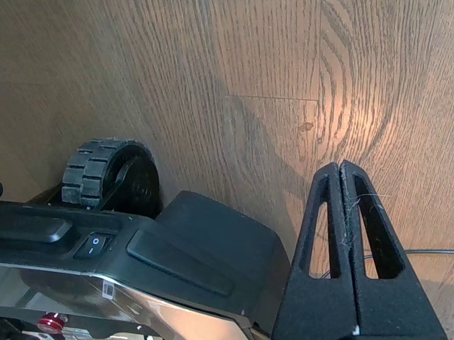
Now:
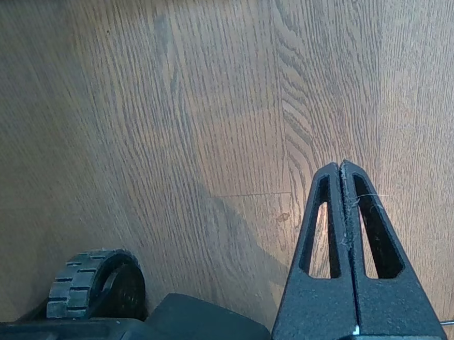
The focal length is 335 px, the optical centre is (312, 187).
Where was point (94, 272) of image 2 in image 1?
[106, 162]
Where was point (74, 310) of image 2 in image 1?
[88, 198]
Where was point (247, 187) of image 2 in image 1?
[269, 88]
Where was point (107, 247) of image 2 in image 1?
[119, 136]
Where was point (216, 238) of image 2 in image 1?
[232, 141]
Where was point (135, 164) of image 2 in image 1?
[146, 47]
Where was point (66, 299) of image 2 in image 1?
[80, 186]
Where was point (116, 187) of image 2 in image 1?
[125, 71]
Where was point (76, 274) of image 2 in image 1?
[88, 162]
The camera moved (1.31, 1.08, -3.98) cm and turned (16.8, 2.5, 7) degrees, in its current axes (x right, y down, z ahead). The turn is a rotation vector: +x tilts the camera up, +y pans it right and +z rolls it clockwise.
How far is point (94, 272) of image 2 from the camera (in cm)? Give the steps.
Same point in image 1: (106, 162)
Lens distortion: small
With the camera's turn undone = (106, 162) rotated by (-16.8, -2.5, -7) degrees = (82, 290)
Disparity in y = 290 − 272 = 18 px
Pixels from centre = 290 − 187 = 103 px
Depth = (focal length × move down − pixels from centre × move ahead) ÷ disparity = (335 × 1.08 − 103 × (-3.98)) ÷ 18 = (361.8 − (-409.94)) ÷ 18 = 771.74 ÷ 18 = 42.9 cm
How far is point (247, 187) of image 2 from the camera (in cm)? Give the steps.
Same point in image 1: (269, 88)
Lens distortion: small
With the camera's turn undone = (269, 88) rotated by (-16.8, -2.5, -7) degrees = (250, 195)
Disparity in y = 195 − 187 = 8 px, too small to triangulate
Estimated depth ≈ 47.3 cm
